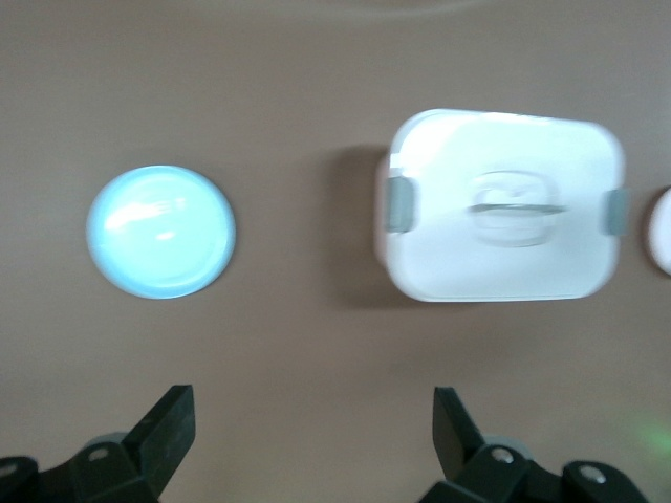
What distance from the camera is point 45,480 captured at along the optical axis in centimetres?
10.2

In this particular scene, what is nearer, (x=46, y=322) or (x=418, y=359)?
(x=46, y=322)

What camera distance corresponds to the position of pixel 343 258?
63.9 cm

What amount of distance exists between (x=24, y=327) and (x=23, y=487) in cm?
58.3

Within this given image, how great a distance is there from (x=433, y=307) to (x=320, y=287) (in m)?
0.195

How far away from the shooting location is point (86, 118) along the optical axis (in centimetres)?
54.8

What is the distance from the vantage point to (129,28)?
1.803 feet

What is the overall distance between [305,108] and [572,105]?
0.469m

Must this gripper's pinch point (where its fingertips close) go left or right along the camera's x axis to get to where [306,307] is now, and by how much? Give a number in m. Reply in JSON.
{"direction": "left", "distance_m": 0.040}

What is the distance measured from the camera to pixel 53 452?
1.879ft

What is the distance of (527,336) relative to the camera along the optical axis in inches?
28.31

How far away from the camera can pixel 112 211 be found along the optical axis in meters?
0.555

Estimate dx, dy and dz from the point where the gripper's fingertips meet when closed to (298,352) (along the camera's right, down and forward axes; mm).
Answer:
(-53, 89, 471)

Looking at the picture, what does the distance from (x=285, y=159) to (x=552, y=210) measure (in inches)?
14.86

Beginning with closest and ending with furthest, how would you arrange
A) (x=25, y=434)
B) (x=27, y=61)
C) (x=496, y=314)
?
1. (x=27, y=61)
2. (x=25, y=434)
3. (x=496, y=314)

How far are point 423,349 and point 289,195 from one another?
334 mm

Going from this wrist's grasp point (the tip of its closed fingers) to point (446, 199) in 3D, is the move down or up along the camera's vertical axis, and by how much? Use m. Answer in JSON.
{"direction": "up", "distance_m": 0.132}

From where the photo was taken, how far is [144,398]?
1.944ft

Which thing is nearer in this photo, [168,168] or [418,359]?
[168,168]

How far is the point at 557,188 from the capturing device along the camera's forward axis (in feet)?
1.752

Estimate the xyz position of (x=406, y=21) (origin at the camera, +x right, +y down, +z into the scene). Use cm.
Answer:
(10.5, -36.6, 62.8)

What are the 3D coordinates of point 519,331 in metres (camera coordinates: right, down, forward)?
(0.319, 0.134, 0.715)

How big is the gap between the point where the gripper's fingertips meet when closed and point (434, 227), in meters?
0.374

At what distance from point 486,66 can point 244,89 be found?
0.394 metres

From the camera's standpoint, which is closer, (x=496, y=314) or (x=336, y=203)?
(x=336, y=203)

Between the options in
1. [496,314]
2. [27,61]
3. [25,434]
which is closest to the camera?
[27,61]

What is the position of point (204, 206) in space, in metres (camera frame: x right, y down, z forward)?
(-0.191, -0.070, 0.580)
